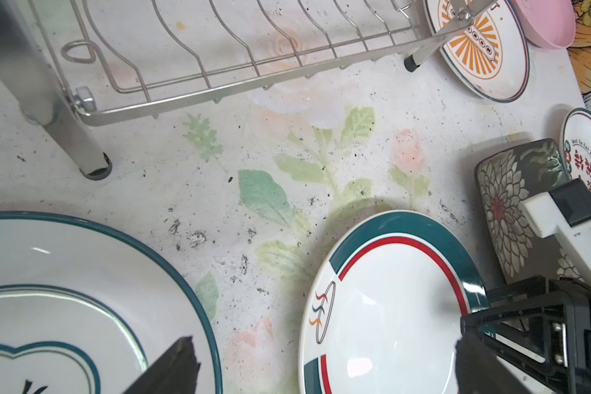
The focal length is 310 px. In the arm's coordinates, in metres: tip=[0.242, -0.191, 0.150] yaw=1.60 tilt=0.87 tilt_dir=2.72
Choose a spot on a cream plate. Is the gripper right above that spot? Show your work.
Cream plate: at (40, 306)
Going straight down, the gripper lands at: (229, 315)
Offset right in the picture ≈ -0.101 m
Offset up in the picture ≈ 0.009 m
Picture right, in the arm's axes = (cos(yaw), sin(yaw)) = (cos(1.60), sin(1.60)) = (-0.029, 1.000)
Picture up, in the arm's axes = (-sin(yaw), cos(yaw)) = (-1.000, -0.029)
Move = offset right × picture right + offset up × picture up = -0.101 × (-0.029, 1.000) + 0.009 × (-1.000, -0.029) = (-0.006, -0.101) m
New position = tip + move = (0.242, -0.191) + (-0.006, -0.101) = (0.236, -0.292) m
Length of the move = √((-0.006)² + (-0.101)²) = 0.101 m
Lined up (within 0.02 m)? 0.101 ≥ 0.02, so no
